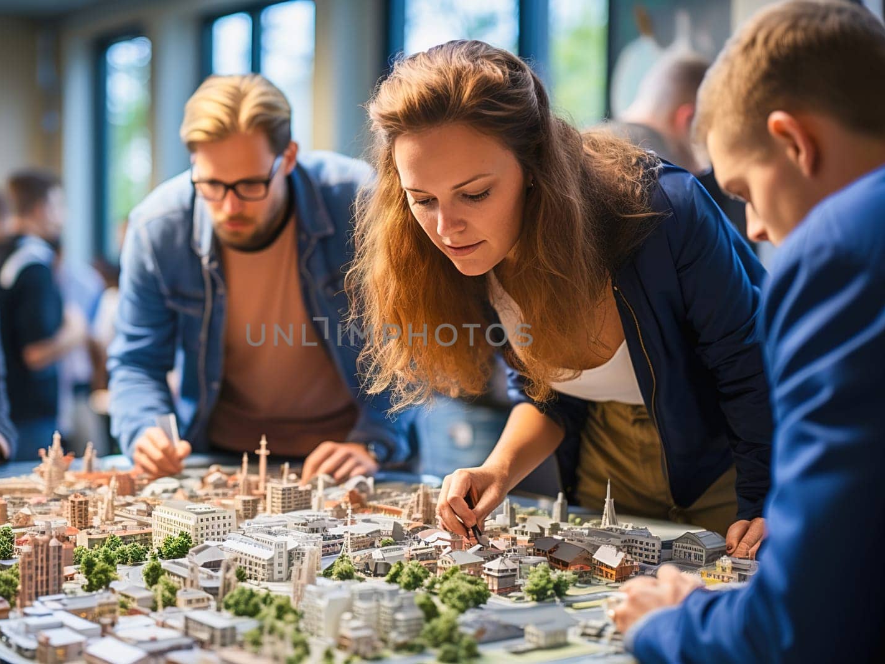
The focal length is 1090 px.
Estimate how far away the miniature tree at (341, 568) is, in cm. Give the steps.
Edges: (322, 571), (356, 571)
Actual span ≈ 6.6 cm
Apparent span = 356 - 322 = 34 px
Depth = focal length × actual span / apparent span = 1090 × 6.6 / 34 = 211.6 cm
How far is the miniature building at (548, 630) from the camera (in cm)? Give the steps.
Edges: (525, 625), (571, 625)
Actual span ≈ 7.2 cm
Apparent span = 571 - 525 = 46 px
Depth = focal length × actual span / apparent span = 1090 × 7.2 / 46 = 170.6 cm
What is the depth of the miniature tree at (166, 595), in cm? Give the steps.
Edges: (163, 575), (163, 609)
Actual span ≈ 6.0 cm
Apparent span = 609 - 575 = 34 px
Depth = focal length × actual span / apparent span = 1090 × 6.0 / 34 = 192.4 cm
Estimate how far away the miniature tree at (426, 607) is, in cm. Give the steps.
Edges: (418, 592), (433, 619)
Actual span ≈ 5.0 cm
Apparent span = √((433 - 418)² + (619 - 592)²) = 31 px
Depth = focal length × actual span / apparent span = 1090 × 5.0 / 31 = 175.8 cm
